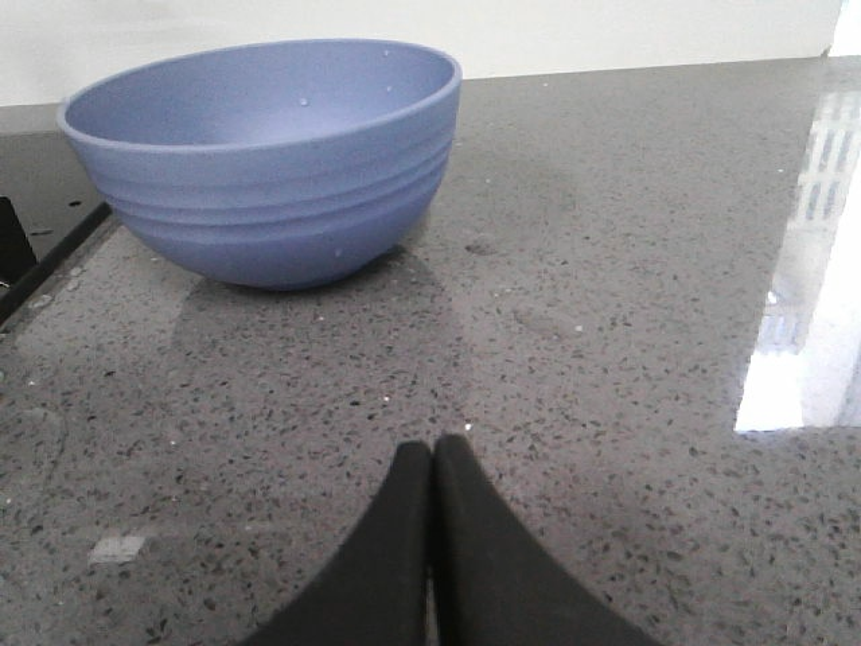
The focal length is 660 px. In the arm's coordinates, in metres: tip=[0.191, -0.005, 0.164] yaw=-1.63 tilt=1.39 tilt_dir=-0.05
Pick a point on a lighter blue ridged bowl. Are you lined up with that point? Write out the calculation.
Lighter blue ridged bowl: at (261, 163)
Spot straight below the gripper: (457, 640)
Offset right in the image: about -0.047 m
Offset up in the image: about 0.105 m
Image right, in the arm's axes = (cos(yaw), sin(yaw)) = (cos(-1.63), sin(-1.63)) = (-0.059, -0.998)
Image up, in the arm's axes = (-sin(yaw), cos(yaw)) = (0.998, -0.059)
Move = offset right * image right + offset up * image up = -0.047 * (-0.059, -0.998) + 0.105 * (0.998, -0.059) = (0.108, 0.041) m
Goal = tip + move = (0.191, -0.005) + (0.108, 0.041) = (0.299, 0.036) m
Distance to move = sqrt(0.108^2 + 0.041^2) = 0.116 m
Lined up (within 0.02 m)? 0.116 >= 0.02, so no
